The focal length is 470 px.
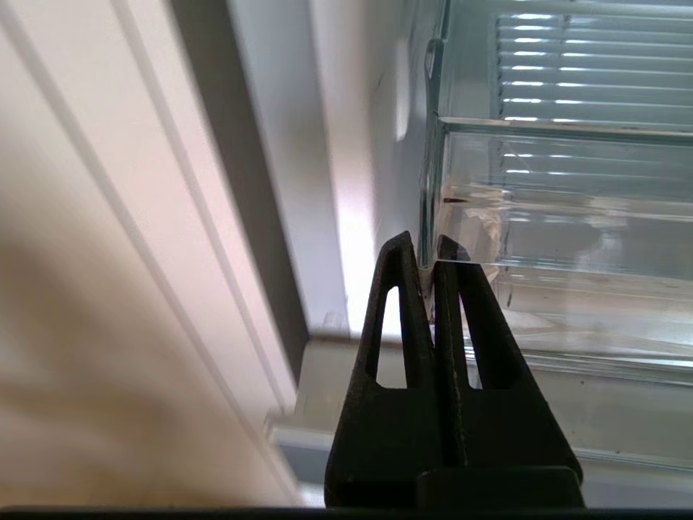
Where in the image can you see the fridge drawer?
[642, 238]

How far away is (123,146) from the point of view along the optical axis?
219mm

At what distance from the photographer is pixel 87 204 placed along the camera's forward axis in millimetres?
261

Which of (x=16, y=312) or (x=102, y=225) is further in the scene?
(x=16, y=312)

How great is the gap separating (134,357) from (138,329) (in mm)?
53

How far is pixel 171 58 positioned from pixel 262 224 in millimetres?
88

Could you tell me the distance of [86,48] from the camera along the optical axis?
183 millimetres

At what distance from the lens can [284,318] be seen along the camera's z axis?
0.311m

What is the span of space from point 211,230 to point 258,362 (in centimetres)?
14.7

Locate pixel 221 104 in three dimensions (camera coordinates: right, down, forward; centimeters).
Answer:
(-5.0, -6.3, 19.0)

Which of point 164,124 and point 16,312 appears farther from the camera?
point 16,312

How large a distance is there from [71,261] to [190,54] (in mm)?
195

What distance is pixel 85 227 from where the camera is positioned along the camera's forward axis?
277 millimetres

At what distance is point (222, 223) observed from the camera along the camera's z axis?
247 mm

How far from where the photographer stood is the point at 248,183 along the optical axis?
0.726 feet

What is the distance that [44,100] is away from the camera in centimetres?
20.9

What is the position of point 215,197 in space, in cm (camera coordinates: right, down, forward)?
(-6.4, -3.1, 23.3)

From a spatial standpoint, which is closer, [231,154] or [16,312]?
[231,154]
